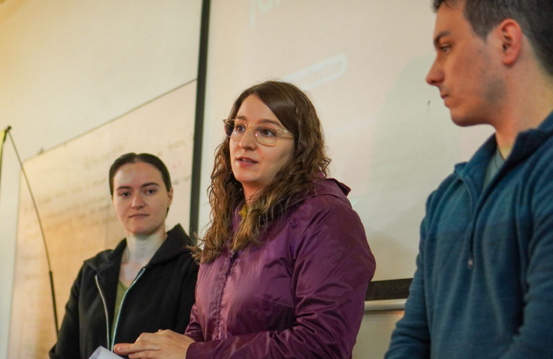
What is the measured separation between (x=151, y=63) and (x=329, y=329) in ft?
7.68

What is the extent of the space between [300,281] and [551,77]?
0.74m

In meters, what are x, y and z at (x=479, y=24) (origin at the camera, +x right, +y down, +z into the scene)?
(0.34, -0.26, 1.08)

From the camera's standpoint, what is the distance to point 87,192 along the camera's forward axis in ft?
12.6

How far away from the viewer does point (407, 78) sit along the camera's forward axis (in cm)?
203

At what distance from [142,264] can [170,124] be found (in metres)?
0.95

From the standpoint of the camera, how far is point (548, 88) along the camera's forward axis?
1038 mm

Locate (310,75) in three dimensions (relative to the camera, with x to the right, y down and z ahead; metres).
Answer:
(0.13, -0.39, 2.47)

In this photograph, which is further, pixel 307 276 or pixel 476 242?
pixel 307 276

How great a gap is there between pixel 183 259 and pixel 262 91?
2.79ft

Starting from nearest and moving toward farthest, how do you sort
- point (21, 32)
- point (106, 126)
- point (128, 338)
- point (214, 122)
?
point (128, 338)
point (214, 122)
point (106, 126)
point (21, 32)

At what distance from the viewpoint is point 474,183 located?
3.60ft

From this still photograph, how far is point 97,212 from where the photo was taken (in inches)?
146

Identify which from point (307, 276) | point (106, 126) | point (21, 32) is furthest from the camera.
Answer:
point (21, 32)

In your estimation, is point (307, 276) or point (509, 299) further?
point (307, 276)

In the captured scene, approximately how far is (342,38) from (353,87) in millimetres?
212

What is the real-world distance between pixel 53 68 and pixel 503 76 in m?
3.82

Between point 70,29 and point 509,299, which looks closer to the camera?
point 509,299

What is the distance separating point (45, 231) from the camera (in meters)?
4.12

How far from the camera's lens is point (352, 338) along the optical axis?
150 centimetres

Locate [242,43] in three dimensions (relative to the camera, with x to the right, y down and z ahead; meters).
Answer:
(-0.15, -0.60, 2.88)

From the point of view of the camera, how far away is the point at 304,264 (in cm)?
154

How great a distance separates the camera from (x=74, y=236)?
386 centimetres
